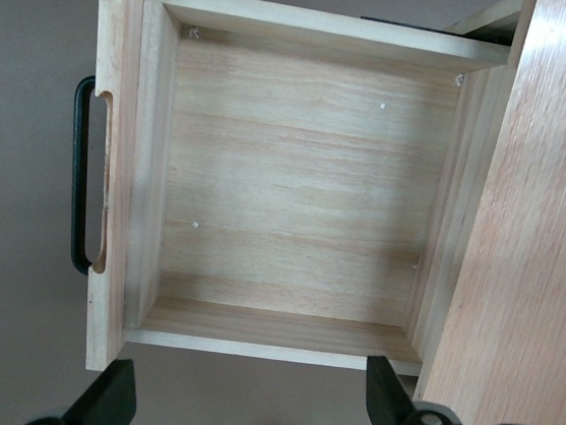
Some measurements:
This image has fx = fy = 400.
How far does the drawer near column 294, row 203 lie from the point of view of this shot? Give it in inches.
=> 15.2 in
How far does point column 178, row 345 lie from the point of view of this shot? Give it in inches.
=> 13.6 in
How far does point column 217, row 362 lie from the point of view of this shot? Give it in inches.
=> 26.1 in
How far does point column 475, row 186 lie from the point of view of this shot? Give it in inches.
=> 11.3 in
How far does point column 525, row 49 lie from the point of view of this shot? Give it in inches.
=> 9.7 in
